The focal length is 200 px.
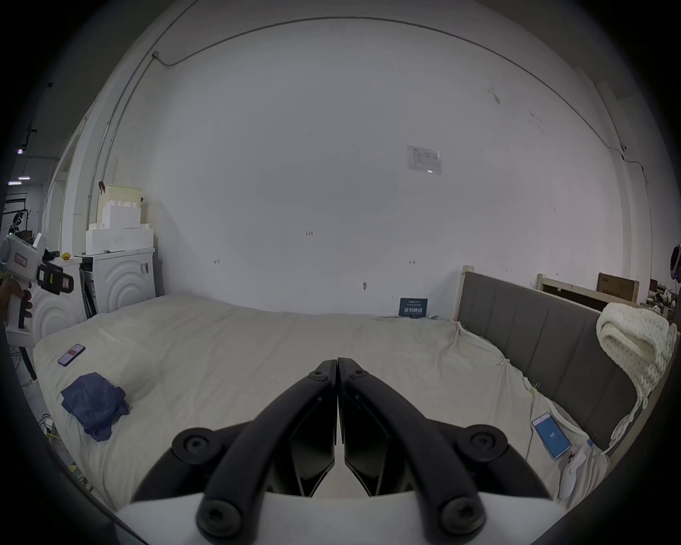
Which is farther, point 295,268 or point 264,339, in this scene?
point 295,268

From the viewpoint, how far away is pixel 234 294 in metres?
1.215

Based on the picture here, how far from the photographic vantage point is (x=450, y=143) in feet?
3.316

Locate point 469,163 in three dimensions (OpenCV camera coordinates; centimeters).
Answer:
(84.4, -71.8, 102.0)

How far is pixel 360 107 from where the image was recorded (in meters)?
1.007

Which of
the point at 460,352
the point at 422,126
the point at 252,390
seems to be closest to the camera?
the point at 252,390

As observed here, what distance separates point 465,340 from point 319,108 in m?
1.556

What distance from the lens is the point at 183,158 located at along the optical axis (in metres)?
1.097

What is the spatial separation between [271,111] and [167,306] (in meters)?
1.428

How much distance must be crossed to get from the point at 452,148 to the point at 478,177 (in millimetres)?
257

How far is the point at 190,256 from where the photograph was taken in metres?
1.203

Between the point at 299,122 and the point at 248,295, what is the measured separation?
45.85 inches

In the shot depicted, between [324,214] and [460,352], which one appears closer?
[460,352]

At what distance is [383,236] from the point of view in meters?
1.126

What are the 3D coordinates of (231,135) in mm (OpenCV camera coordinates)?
(-769, -964, 1063)

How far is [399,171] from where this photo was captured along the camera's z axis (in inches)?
41.98

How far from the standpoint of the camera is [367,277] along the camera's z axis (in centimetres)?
116.1

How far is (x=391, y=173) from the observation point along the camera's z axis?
1071mm

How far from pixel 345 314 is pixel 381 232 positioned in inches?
20.03

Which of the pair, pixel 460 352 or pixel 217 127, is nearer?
pixel 460 352

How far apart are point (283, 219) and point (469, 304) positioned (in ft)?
3.809

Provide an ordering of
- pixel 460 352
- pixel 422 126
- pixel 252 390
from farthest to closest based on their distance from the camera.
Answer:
pixel 422 126 → pixel 460 352 → pixel 252 390

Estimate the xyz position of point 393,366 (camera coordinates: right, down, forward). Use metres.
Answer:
(0.180, 0.322, 0.633)
